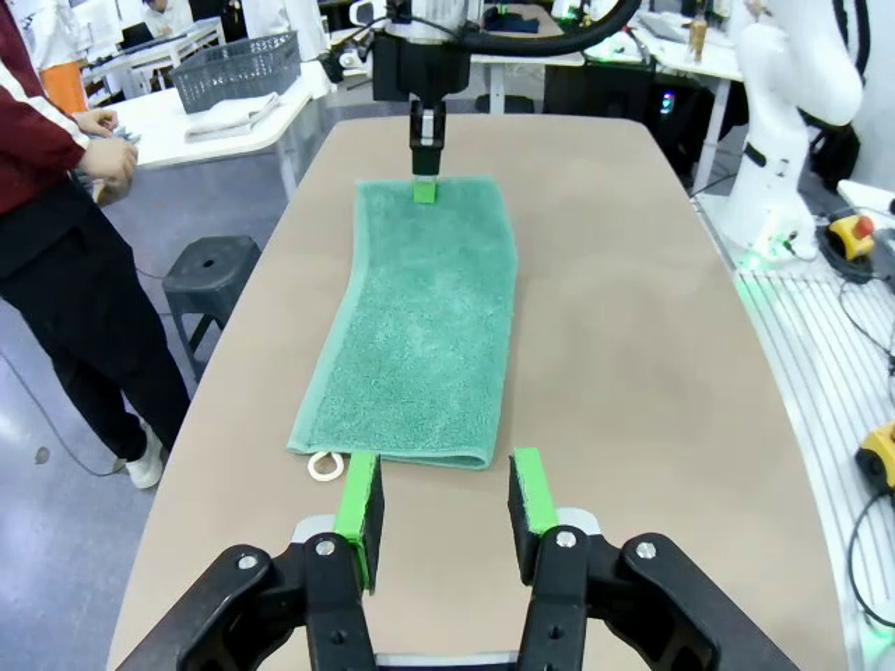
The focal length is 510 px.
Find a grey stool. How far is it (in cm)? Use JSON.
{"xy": [206, 278], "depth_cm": 134.4}
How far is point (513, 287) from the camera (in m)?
0.557
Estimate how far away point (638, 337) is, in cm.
50.0
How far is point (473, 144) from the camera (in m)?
0.809
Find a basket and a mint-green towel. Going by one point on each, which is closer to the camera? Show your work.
Basket: pixel (249, 69), depth ≈ 103.0 cm
Mint-green towel: pixel (406, 387), depth ≈ 47.0 cm
Depths: 47.0 < 103.0
Answer: mint-green towel
